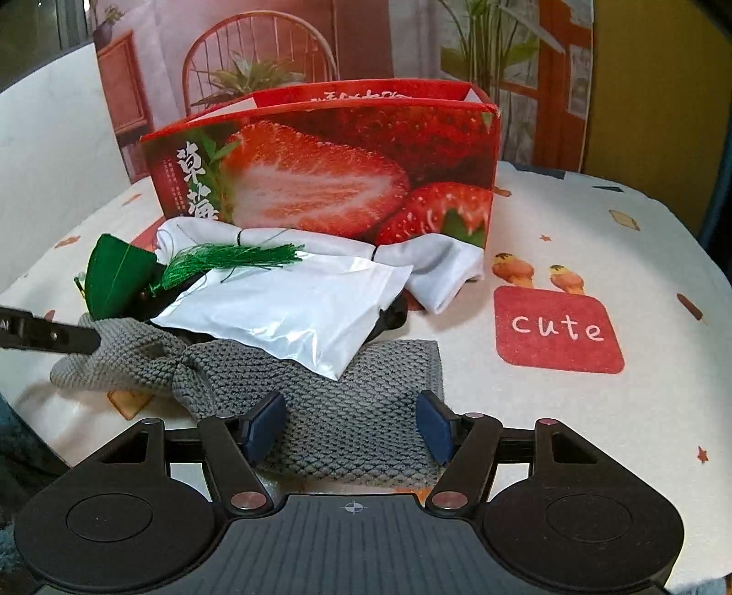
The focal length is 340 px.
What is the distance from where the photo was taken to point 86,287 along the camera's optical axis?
0.688 feet

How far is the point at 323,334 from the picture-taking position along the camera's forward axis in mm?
186

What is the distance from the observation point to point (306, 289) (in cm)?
21.8

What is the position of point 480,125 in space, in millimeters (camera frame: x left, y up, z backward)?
(-82, 124, -181)

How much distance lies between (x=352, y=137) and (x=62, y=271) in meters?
0.430

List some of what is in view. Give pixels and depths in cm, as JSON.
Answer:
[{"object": "tablecloth", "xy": [595, 238], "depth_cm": 28.7}, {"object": "red strawberry box", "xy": [330, 170], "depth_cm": 23.2}, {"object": "grey knitted cloth", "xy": [348, 412], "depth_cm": 14.6}, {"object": "tassel", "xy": [221, 261], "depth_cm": 26.4}, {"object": "white pouch", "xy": [293, 311], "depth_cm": 20.1}]

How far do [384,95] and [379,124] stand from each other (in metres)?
0.227

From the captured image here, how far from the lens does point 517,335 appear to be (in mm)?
205

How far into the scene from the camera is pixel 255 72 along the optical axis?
58.9 centimetres

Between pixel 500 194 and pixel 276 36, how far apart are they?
574 mm

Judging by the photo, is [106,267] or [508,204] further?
[508,204]

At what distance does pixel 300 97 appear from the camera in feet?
1.280

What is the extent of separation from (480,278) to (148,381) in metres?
0.235

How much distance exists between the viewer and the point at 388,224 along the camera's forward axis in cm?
25.3

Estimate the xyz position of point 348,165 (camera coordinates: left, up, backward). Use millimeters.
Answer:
(2, 110, -227)

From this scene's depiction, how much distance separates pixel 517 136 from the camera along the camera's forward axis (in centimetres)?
54.1

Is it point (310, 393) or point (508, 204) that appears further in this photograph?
point (508, 204)

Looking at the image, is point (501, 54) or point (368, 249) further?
point (501, 54)
